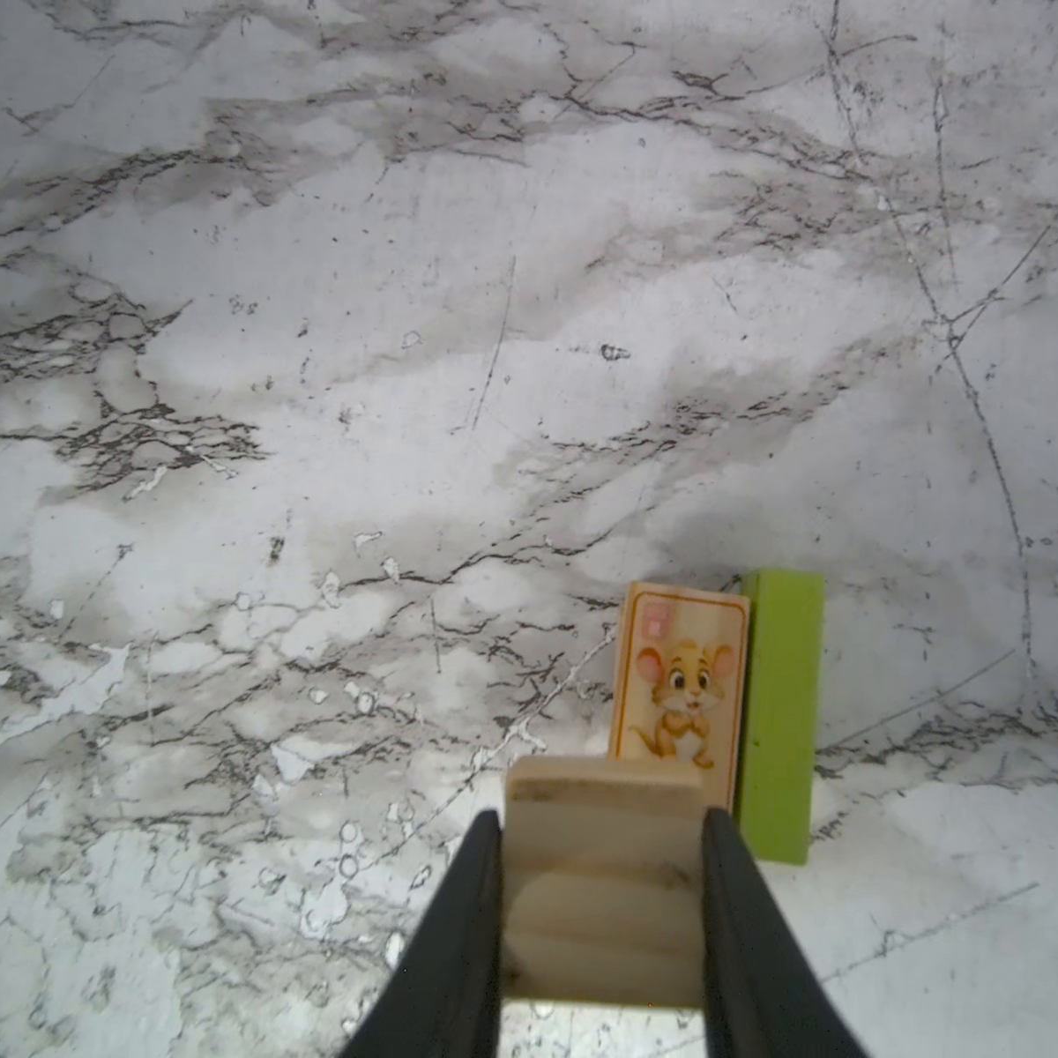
### Quick one: depth of the mouse-printed block at [679, 685]?
Options: 19.3 cm | 13.6 cm | 27.4 cm
13.6 cm

### width of the lime-green bar?
Options: 3.1 cm | 1.6 cm
1.6 cm

### What is the true 3D distance from the marble bench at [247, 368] to the plain tan wood block at [604, 901]?
Options: 18.1 cm | 12.4 cm | 26.4 cm
18.1 cm

